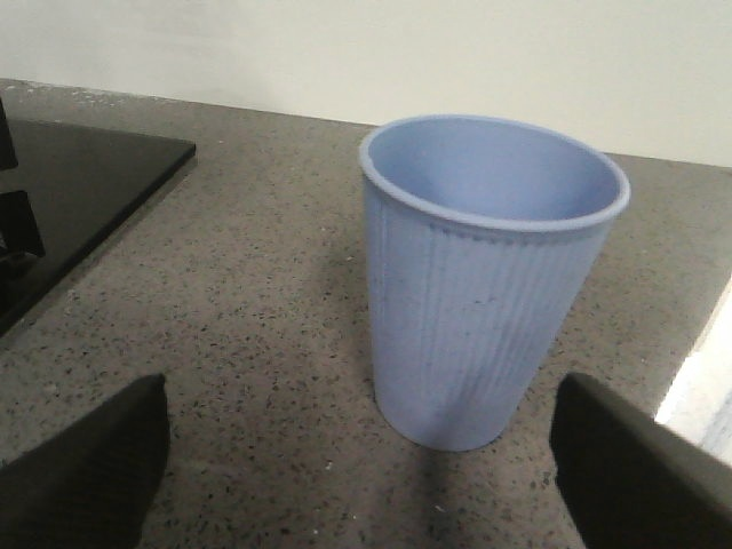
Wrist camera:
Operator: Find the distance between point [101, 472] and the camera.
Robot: 3.4 inches.
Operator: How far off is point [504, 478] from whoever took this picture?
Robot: 8.0 inches.
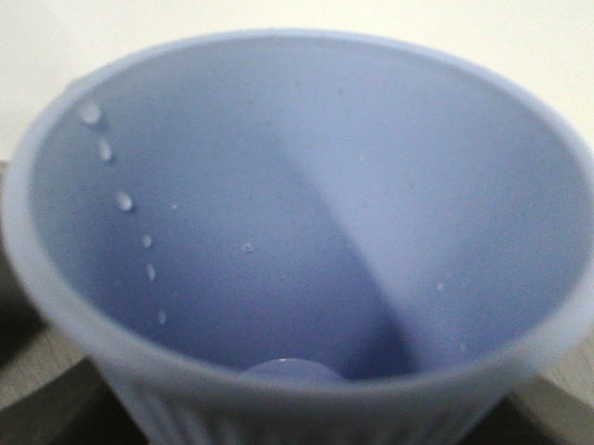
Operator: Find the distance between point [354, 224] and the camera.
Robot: 4.6 inches.
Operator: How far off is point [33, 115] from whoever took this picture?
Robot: 18.3 inches.
